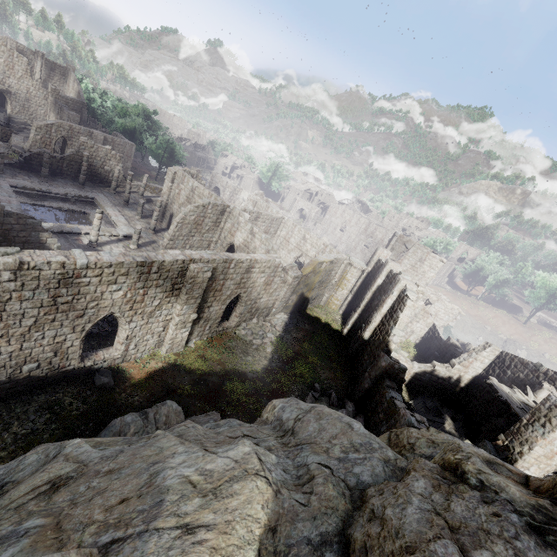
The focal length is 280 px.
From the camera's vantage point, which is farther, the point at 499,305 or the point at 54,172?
the point at 499,305

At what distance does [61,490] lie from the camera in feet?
11.9

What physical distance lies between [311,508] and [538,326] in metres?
80.1

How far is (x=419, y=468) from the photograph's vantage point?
4207 millimetres

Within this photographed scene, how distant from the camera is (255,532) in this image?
3.40m

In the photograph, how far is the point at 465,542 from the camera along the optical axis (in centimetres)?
298

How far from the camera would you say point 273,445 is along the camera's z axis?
5.18 m

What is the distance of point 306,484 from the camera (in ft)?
14.1

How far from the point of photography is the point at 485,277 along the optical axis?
2625 inches

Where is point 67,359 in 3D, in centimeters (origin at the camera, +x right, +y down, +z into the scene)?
(-950, 366, 1253)

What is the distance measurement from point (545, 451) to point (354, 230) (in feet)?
203

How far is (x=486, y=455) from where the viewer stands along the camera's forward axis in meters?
4.18

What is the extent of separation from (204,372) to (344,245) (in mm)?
57985

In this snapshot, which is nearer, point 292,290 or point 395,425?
point 395,425

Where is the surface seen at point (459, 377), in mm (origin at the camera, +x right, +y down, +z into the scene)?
(14863, 8130, 22922)

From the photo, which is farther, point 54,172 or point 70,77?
point 70,77

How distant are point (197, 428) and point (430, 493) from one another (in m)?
4.05

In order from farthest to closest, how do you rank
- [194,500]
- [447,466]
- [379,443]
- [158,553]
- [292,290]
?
[292,290]
[379,443]
[447,466]
[194,500]
[158,553]

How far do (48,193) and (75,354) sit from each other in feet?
79.2

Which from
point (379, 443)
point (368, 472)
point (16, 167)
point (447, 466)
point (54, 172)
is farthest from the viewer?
point (54, 172)

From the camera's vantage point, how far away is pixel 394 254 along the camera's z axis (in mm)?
39844

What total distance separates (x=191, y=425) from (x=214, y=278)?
1151cm

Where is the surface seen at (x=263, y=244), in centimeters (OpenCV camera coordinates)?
(-137, -308, 2497)
